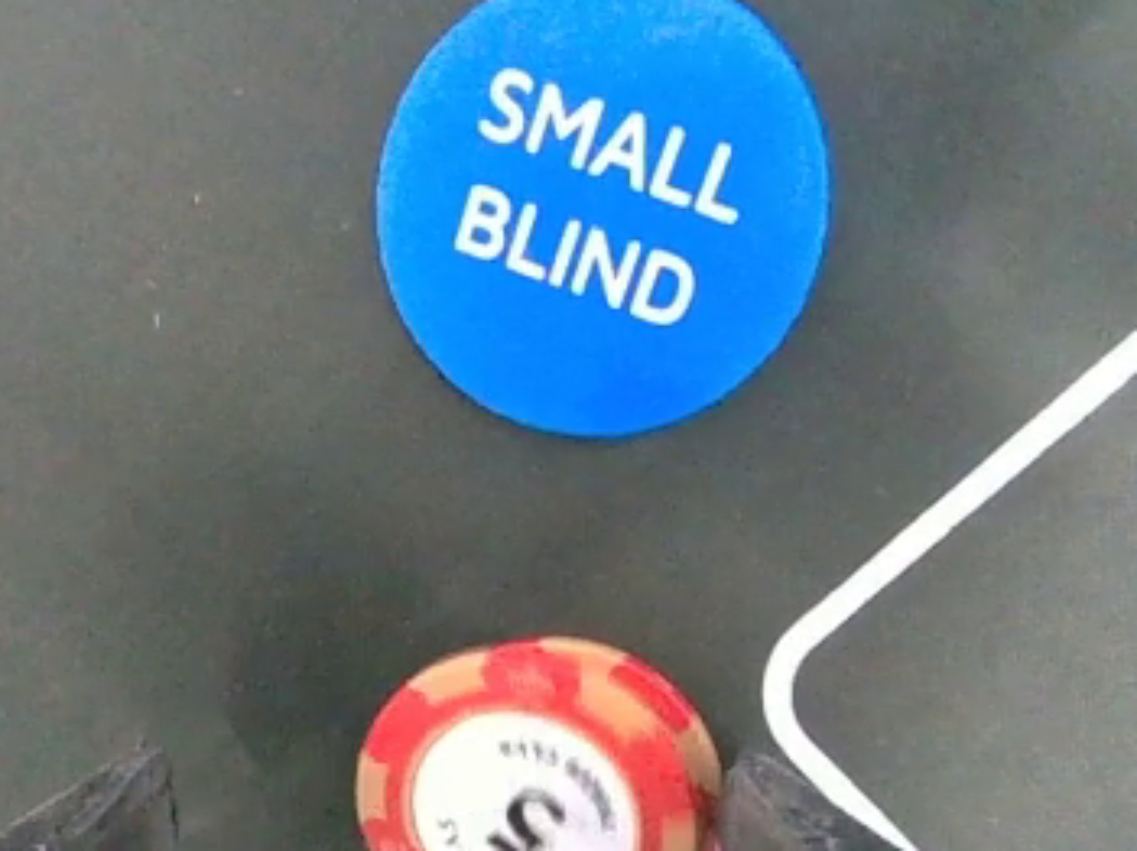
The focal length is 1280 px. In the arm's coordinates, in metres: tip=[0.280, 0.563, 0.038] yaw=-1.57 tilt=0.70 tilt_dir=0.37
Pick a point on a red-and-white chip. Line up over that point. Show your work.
Red-and-white chip: pixel (540, 771)
Where the gripper would land: (440, 783)
Offset right in the image ~ 0.012 m
Offset up in the image ~ 0.003 m
Image right, in the arm's axes = (cos(yaw), sin(yaw)) = (cos(-1.57), sin(-1.57)) = (0.001, -1.000)
Image up, in the arm's axes = (-sin(yaw), cos(yaw)) = (1.000, 0.001)
Move = offset right * image right + offset up * image up = 0.012 * (0.001, -1.000) + 0.003 * (1.000, 0.001) = (0.003, -0.012) m
Goal = tip + move = (0.280, 0.563) + (0.003, -0.012) = (0.283, 0.551) m
Length of the move = sqrt(0.003**2 + (-0.012)**2) = 0.012 m
Already lined up (within 0.02 m)? 0.012 < 0.02, so yes
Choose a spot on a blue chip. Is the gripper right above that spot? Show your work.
Blue chip: pixel (605, 144)
Where the gripper would land: (440, 783)
Offset right in the image ~ 0.016 m
Offset up in the image ~ 0.071 m
Image right, in the arm's axes = (cos(yaw), sin(yaw)) = (cos(-1.57), sin(-1.57)) = (0.001, -1.000)
Image up, in the arm's axes = (-sin(yaw), cos(yaw)) = (1.000, 0.001)
Move = offset right * image right + offset up * image up = 0.016 * (0.001, -1.000) + 0.071 * (1.000, 0.001) = (0.071, -0.016) m
Goal = tip + move = (0.280, 0.563) + (0.071, -0.016) = (0.351, 0.547) m
Length of the move = sqrt(0.071**2 + (-0.016)**2) = 0.073 m
Lined up (within 0.02 m)? 0.073 >= 0.02, so no
